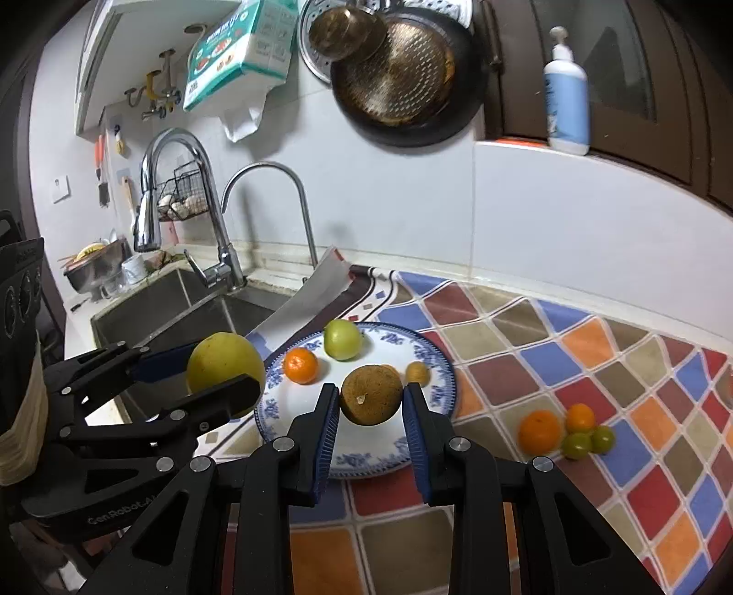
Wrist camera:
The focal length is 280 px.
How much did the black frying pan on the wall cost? Can't tell from the photo.
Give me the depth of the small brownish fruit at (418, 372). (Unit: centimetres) 28.9cm.
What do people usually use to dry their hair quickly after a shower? A hair dryer.
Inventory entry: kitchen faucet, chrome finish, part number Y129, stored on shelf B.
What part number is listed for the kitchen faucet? The kitchen faucet's part number is Y129.
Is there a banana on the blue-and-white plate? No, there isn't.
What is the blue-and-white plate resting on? The plate is resting on a colorful diamond-patterned tablecloth.
